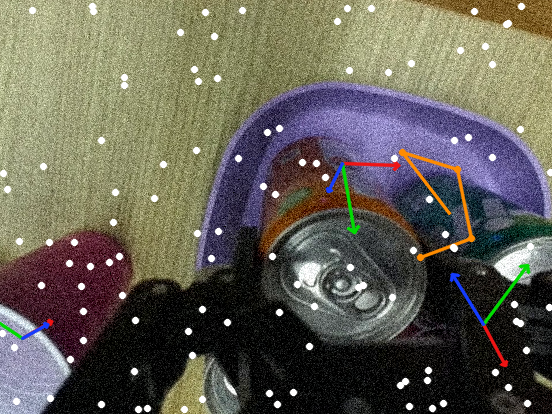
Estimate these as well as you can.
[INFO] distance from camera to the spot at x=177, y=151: 25.7 cm
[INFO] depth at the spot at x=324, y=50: 24.2 cm
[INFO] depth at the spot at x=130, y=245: 27.4 cm
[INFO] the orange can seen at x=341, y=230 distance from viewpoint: 13.9 cm
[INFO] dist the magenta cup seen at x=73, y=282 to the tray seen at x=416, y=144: 20.4 cm
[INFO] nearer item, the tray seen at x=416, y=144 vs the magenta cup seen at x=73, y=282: the magenta cup
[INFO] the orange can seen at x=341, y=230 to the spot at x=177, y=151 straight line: 15.0 cm
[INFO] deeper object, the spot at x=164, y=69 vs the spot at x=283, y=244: the spot at x=164, y=69
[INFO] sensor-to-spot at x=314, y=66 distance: 24.5 cm
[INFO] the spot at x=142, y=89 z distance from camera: 24.7 cm
